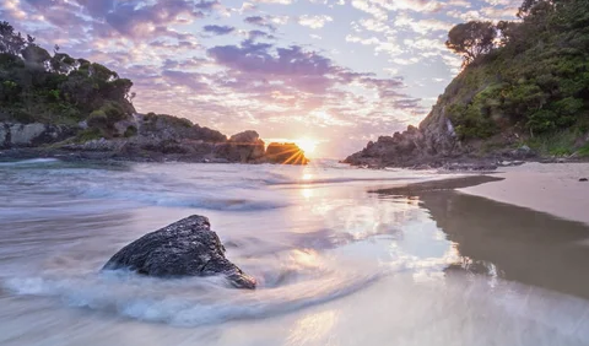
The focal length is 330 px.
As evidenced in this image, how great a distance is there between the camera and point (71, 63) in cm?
4606

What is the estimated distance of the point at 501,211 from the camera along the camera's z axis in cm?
490

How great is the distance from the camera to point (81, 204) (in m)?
6.32

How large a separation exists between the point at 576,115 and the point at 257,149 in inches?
1125

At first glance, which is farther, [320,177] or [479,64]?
[479,64]

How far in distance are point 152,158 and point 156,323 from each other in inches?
1168

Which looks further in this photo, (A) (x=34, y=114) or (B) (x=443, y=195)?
(A) (x=34, y=114)

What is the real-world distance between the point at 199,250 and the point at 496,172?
14771mm

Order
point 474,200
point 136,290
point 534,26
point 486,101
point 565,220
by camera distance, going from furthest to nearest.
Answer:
point 534,26
point 486,101
point 474,200
point 565,220
point 136,290

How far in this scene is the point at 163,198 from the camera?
7.48 m

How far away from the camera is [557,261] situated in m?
2.56

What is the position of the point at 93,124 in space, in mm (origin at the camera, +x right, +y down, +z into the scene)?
(-21701, -5249, 35615)

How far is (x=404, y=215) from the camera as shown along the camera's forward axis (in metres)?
4.87

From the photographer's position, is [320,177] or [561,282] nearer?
[561,282]

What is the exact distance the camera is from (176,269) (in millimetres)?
2403

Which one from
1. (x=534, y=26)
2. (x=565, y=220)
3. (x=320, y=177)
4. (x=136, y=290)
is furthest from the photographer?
(x=534, y=26)

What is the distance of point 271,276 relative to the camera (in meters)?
2.56

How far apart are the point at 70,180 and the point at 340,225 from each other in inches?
386

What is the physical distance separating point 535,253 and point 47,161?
2622cm

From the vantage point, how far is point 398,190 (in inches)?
336

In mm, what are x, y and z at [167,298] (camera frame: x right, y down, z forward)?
(-768, 759, 2017)

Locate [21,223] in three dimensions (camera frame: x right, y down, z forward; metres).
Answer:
(-3.62, 0.67, 4.38)

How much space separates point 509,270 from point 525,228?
64.2 inches
